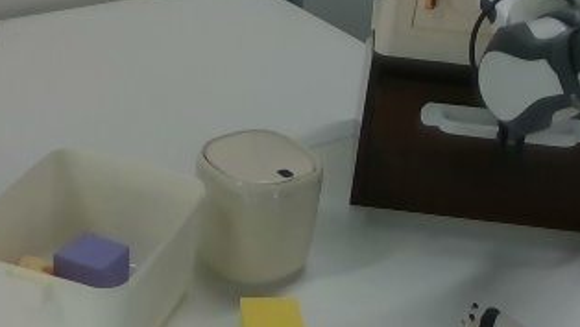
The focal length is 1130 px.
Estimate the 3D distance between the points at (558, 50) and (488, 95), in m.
0.106
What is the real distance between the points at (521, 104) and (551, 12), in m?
0.127
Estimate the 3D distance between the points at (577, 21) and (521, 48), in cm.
6.7
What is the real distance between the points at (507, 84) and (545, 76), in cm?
4.9
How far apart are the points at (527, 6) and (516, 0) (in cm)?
3.5
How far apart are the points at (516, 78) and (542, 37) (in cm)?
4.1
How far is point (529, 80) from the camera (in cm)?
97.5
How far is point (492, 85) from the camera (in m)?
1.016
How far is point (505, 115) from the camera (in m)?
1.021
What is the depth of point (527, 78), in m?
0.976
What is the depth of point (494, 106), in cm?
102.7
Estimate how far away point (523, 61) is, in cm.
97.7
